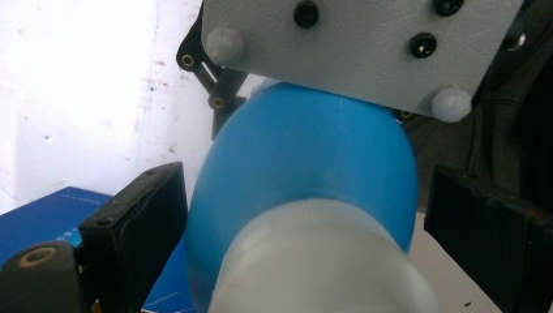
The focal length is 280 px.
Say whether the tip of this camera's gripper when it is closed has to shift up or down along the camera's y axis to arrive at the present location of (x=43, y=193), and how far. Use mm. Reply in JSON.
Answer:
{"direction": "down", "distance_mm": 41}

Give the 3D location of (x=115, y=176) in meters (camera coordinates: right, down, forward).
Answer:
(-0.208, 0.025, 0.363)

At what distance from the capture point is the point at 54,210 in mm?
307

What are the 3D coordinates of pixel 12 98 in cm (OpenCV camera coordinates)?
(-31.9, -7.1, 33.9)

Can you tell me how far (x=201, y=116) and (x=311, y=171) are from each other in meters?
0.29

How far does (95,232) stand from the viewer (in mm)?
63

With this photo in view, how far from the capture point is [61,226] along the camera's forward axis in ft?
0.93

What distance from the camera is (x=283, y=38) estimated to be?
0.08m

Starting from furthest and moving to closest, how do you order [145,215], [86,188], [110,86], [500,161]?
[500,161] → [86,188] → [110,86] → [145,215]

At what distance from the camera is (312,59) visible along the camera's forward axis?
0.08 m

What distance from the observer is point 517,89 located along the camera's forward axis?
0.42 metres

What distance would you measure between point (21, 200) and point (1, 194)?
25 millimetres

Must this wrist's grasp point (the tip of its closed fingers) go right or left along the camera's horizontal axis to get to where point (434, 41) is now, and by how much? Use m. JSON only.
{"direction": "right", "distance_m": 0.032}

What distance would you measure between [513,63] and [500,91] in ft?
0.14

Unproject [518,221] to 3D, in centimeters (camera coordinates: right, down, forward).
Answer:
(5.7, 1.5, 6.7)

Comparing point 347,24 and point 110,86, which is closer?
point 347,24

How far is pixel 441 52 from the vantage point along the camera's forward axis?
0.251 feet

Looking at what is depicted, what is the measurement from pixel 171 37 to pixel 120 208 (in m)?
0.30

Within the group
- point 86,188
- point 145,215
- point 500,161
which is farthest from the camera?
point 500,161

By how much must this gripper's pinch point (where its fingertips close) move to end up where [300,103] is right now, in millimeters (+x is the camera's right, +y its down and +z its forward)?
(-2, -23, -29)

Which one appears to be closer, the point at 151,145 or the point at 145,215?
the point at 145,215

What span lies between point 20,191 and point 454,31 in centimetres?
49.1

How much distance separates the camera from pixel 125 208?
0.235ft

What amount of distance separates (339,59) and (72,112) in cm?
37.5

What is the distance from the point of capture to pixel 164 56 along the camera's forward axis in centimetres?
32.5

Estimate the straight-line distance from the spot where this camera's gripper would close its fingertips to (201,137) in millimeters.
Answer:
259
